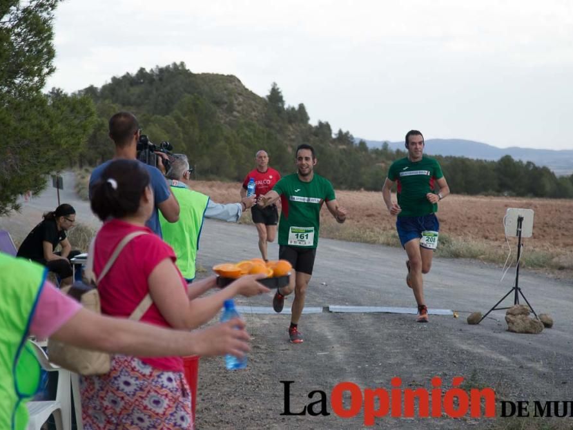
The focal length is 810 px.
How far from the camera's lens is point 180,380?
339 centimetres

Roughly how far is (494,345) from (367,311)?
2620mm

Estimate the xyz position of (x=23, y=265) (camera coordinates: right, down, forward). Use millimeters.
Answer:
(-725, 140, 2252)

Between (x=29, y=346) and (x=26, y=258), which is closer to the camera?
(x=29, y=346)

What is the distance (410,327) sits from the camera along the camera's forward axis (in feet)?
33.3

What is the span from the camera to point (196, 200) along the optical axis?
6.16m

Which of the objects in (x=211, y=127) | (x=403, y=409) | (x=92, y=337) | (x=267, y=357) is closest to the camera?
(x=92, y=337)

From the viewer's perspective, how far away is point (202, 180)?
2816 inches

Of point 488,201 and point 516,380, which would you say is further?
point 488,201

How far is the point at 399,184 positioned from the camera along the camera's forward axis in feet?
35.5

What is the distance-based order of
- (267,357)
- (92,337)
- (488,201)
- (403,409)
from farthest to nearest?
(488,201) → (267,357) → (403,409) → (92,337)

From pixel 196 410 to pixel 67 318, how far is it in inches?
181

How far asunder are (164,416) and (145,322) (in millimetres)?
402

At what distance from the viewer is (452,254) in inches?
841

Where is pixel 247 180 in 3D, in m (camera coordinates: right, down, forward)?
(-0.75, -0.66, 15.42)

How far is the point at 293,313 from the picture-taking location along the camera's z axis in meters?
9.34

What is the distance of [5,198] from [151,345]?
35.2 ft

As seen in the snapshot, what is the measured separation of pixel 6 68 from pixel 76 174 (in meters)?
52.1

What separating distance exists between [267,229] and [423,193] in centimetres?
599

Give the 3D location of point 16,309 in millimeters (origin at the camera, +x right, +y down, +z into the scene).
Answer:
(-746, 262, 2258)

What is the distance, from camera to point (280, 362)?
842cm

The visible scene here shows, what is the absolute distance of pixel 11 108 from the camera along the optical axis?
40.2 feet

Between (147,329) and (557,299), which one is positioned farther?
(557,299)
